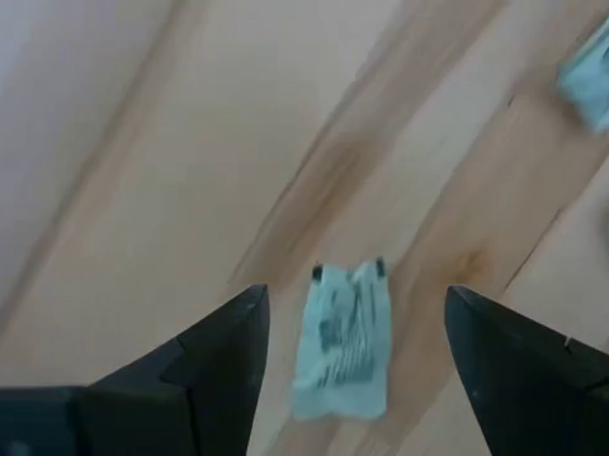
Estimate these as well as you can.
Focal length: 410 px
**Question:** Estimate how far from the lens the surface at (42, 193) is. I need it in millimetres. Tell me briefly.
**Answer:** About 129 millimeters.

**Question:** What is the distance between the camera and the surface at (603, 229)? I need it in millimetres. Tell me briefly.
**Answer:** It's roughly 144 millimeters from the lens.

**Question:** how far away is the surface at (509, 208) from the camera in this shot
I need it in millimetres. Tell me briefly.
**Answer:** 141 millimeters, roughly.

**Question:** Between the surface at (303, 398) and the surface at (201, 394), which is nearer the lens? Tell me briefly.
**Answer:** The surface at (201, 394) is the nearer one.

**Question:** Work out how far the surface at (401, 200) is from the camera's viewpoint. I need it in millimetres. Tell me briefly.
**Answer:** Roughly 137 millimeters from the viewpoint.

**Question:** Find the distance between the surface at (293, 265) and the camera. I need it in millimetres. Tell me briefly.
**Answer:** It's 139 millimeters away.

